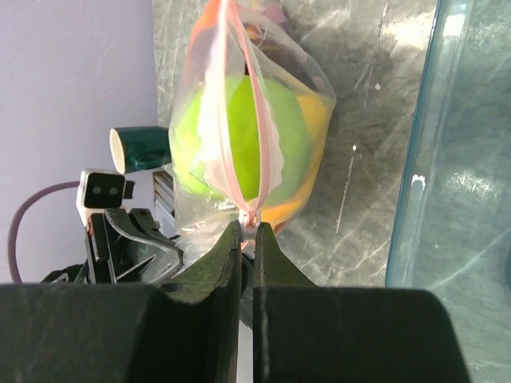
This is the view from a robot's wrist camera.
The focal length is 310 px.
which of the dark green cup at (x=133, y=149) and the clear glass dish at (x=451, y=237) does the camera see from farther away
The dark green cup

